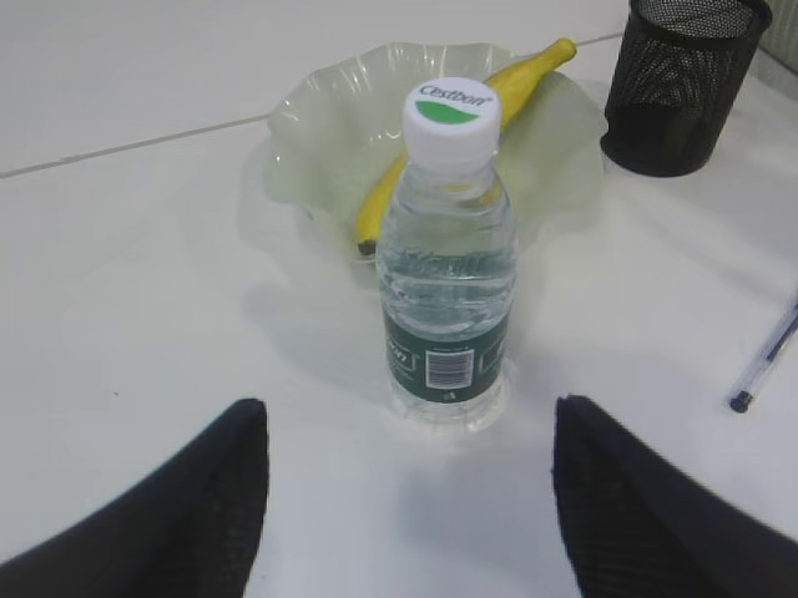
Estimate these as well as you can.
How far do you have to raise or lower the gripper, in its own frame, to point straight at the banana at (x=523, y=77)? up: 5.0 cm
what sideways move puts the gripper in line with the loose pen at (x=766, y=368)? right: 19.3 cm
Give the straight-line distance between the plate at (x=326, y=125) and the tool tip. around 34.1 cm
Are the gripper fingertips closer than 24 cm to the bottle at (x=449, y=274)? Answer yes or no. yes
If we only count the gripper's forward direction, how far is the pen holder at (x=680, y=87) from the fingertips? around 30.1 cm
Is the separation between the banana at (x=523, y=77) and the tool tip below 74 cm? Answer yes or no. yes
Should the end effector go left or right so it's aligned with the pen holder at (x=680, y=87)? right
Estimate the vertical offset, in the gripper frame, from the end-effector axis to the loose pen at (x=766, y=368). down: 9.1 cm
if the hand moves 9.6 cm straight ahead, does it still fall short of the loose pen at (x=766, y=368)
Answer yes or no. yes
